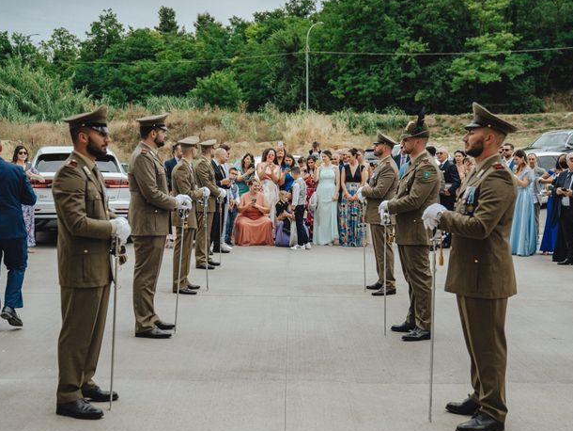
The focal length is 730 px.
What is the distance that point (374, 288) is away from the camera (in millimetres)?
11302

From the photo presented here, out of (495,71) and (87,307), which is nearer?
(87,307)

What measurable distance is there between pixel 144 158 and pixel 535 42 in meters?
60.4

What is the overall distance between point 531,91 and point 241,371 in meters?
58.6

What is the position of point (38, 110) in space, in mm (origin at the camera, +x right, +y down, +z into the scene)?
(-13711, -5802, 40203)

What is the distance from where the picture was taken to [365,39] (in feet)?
209

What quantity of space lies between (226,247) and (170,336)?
7.77 m

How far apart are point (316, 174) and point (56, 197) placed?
12407mm

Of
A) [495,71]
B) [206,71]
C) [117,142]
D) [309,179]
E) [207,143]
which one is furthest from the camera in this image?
[206,71]

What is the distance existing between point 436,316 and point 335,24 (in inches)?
2405

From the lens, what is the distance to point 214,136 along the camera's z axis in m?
41.2

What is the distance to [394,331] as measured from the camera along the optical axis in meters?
8.47

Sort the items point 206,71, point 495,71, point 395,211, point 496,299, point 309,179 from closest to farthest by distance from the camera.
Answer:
point 496,299 < point 395,211 < point 309,179 < point 495,71 < point 206,71

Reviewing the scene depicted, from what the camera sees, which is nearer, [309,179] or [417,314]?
[417,314]

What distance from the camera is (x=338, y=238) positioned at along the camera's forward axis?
1744 cm

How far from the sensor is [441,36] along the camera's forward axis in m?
62.5

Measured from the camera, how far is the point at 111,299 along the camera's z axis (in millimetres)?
10036

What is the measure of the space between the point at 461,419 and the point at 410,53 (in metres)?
58.6

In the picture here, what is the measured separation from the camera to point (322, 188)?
17.3m

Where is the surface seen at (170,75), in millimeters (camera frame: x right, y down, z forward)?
(-11624, -13976, 72724)

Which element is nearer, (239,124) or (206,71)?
(239,124)

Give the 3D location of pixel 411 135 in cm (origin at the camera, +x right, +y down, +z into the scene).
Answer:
(142, -91, 820)

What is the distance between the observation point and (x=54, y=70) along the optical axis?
7648 centimetres
